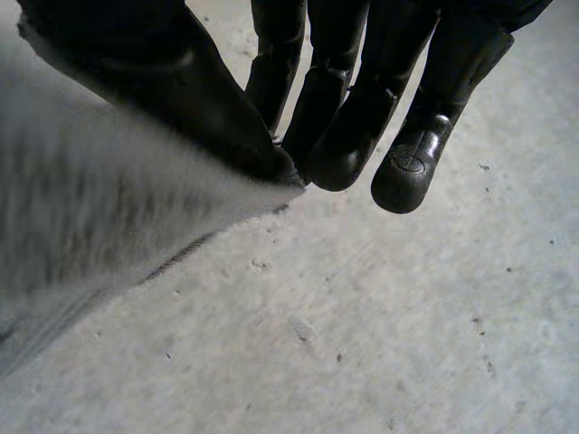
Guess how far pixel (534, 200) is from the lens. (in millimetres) 738 millimetres
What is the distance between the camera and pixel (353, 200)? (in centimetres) 62.2 centimetres
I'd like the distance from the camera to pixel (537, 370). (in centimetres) 62.2 centimetres
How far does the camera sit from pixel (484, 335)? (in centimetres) 61.6 centimetres
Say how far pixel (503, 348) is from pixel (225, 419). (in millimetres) 484 millimetres
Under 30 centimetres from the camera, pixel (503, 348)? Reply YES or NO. NO
